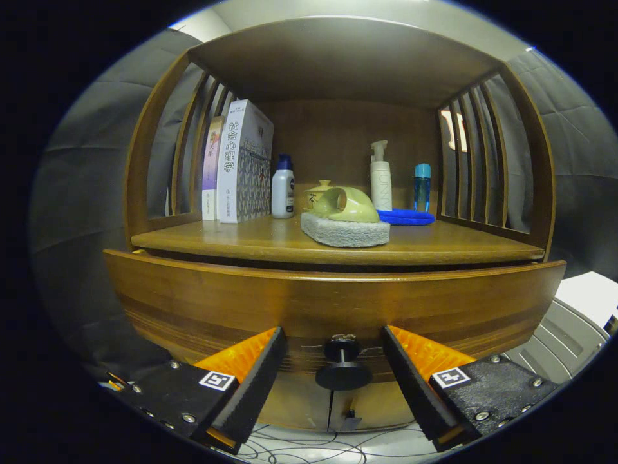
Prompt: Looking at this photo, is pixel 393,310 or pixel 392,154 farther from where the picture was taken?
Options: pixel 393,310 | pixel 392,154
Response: pixel 392,154

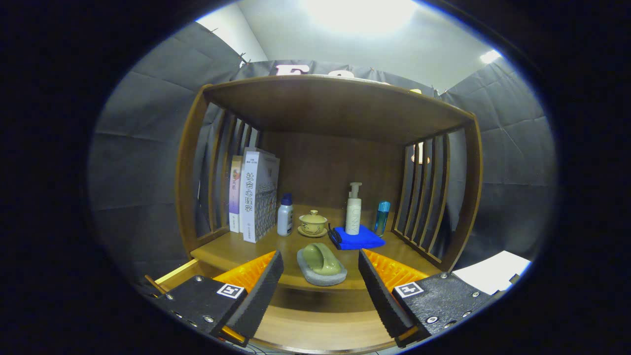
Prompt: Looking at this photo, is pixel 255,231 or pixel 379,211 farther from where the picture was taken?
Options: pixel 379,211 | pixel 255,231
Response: pixel 379,211

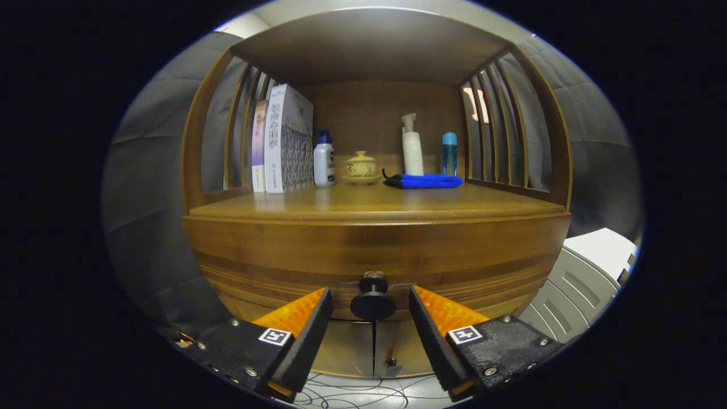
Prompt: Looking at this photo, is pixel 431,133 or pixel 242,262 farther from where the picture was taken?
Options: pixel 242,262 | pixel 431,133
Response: pixel 431,133

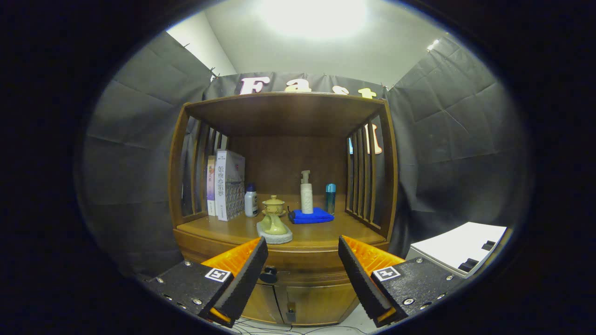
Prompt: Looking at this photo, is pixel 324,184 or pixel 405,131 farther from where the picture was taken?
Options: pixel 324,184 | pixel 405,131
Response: pixel 405,131

